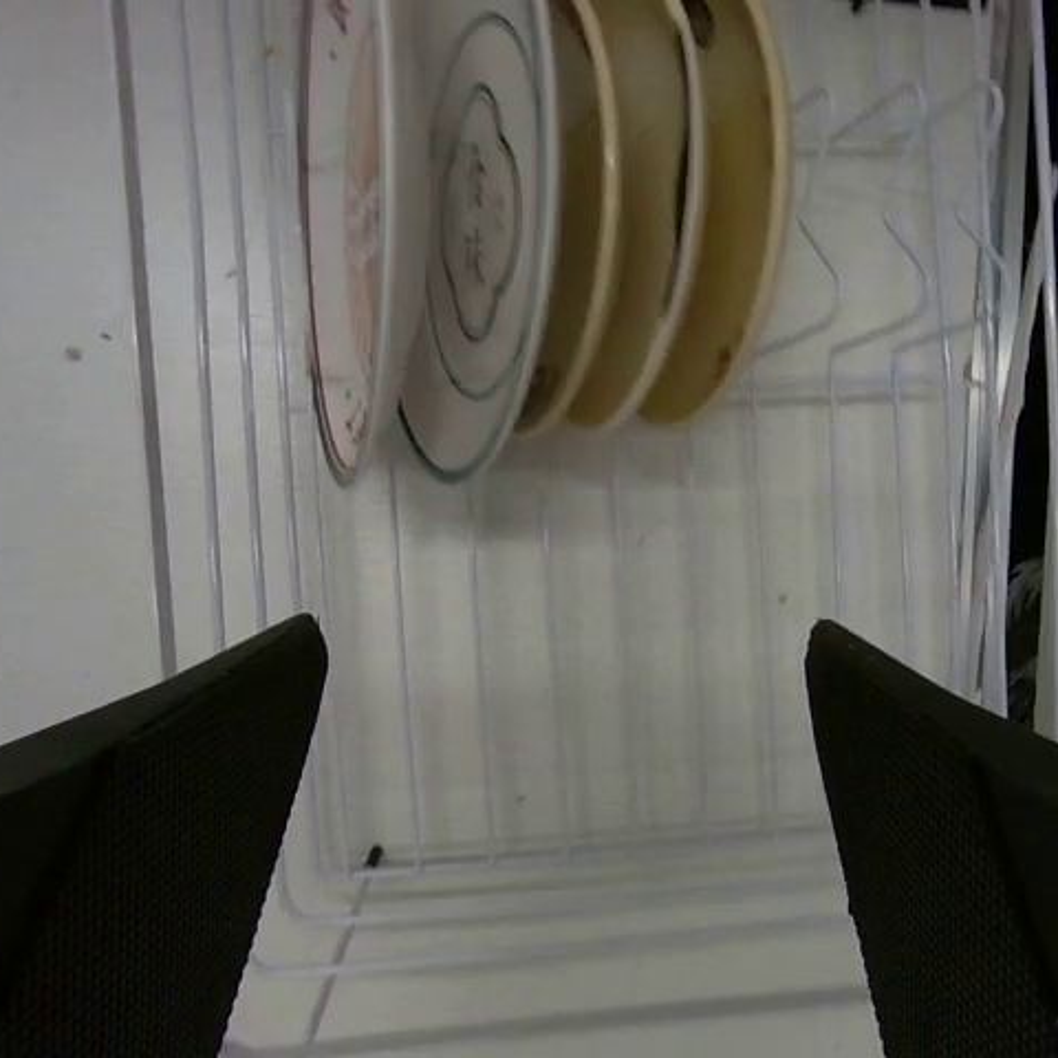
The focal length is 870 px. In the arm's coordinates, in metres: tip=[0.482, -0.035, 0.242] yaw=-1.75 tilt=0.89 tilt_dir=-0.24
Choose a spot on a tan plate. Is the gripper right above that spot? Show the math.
Tan plate: pixel (746, 82)
Going straight down, the gripper lands at: (550, 578)
Gap right in the picture ≈ 0.052 m
Gap up in the picture ≈ 0.145 m
Picture right, in the arm's axes = (cos(yaw), sin(yaw)) = (cos(-1.75), sin(-1.75)) = (-0.178, -0.984)
Picture up, in the arm's axes = (-sin(yaw), cos(yaw)) = (0.984, -0.178)
Move = gap right * picture right + gap up * picture up = 0.052 * (-0.178, -0.984) + 0.145 * (0.984, -0.178) = (0.133, -0.077) m
Target = tip + move = (0.482, -0.035) + (0.133, -0.077) = (0.615, -0.112) m
Distance to move = sqrt(0.133^2 + (-0.077)^2) = 0.154 m
Lined up (within 0.02 m)? 0.154 >= 0.02, so no
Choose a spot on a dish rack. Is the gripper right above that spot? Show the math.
Dish rack: pixel (565, 770)
Going straight down, the gripper lands at: (550, 578)
Gap right in the picture ≈ 0.006 m
Gap up in the picture ≈ -0.085 m
Picture right, in the arm's axes = (cos(yaw), sin(yaw)) = (cos(-1.75), sin(-1.75)) = (-0.178, -0.984)
Picture up, in the arm's axes = (-sin(yaw), cos(yaw)) = (0.984, -0.178)
Move = gap right * picture right + gap up * picture up = 0.006 * (-0.178, -0.984) + (-0.085) * (0.984, -0.178) = (-0.085, 0.009) m
Target = tip + move = (0.482, -0.035) + (-0.085, 0.009) = (0.397, -0.026) m
Distance to move = sqrt((-0.085)^2 + 0.009^2) = 0.085 m
Lined up (within 0.02 m)? 0.085 >= 0.02, so no
